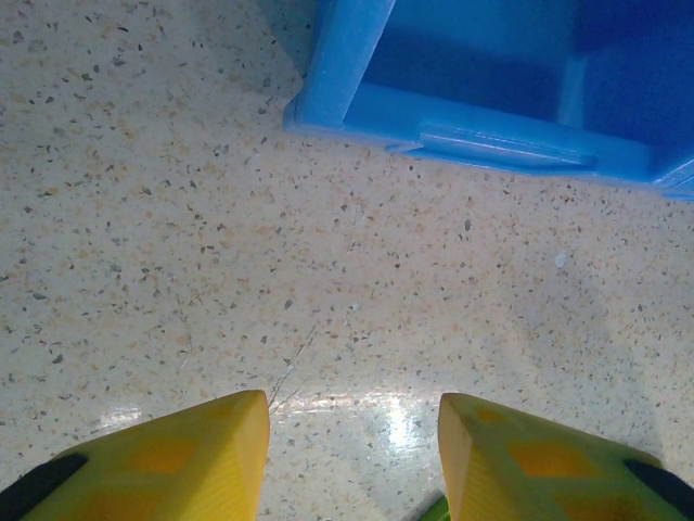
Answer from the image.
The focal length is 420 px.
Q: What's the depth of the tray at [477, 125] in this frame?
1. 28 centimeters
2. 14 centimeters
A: 2. 14 centimeters
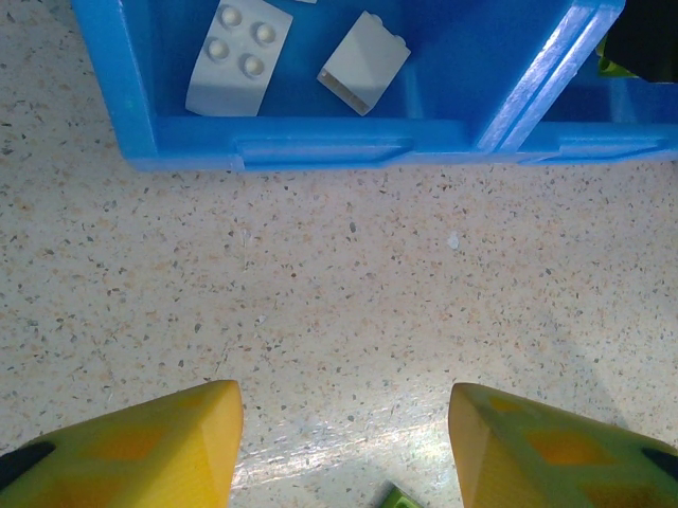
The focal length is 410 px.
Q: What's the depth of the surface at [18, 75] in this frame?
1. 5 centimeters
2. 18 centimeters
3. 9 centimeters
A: 2. 18 centimeters
